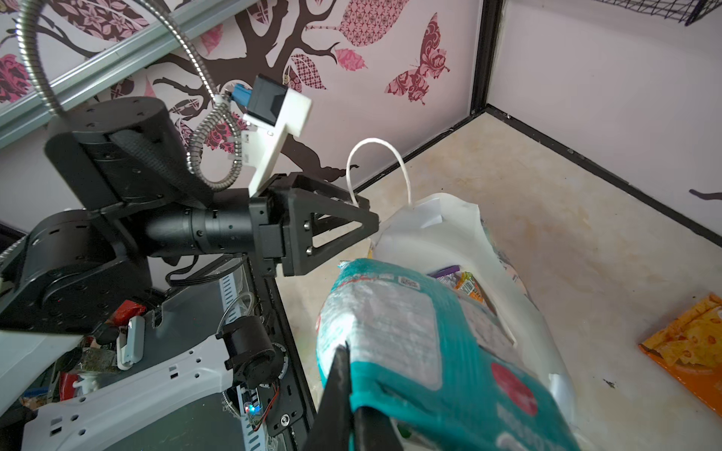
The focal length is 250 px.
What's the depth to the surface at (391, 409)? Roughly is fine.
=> Around 6 centimeters.
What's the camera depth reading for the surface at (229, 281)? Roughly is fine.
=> Around 63 centimeters.
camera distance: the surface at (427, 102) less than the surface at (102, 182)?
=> No.
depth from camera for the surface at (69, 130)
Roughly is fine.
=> Around 15 centimeters.
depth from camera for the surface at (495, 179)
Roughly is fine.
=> Around 59 centimeters.
